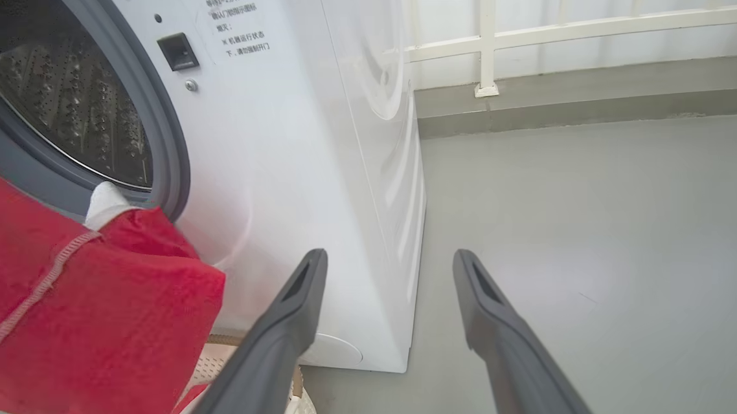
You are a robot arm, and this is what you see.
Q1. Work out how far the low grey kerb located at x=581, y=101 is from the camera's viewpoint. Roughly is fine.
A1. 95 cm

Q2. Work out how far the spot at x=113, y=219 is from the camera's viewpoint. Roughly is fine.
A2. 27 cm

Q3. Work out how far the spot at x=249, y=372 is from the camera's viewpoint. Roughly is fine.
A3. 6 cm

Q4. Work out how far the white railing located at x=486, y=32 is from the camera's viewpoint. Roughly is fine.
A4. 101 cm

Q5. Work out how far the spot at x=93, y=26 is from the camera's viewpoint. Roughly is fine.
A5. 23 cm

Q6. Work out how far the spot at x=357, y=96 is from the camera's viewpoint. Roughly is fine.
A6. 30 cm

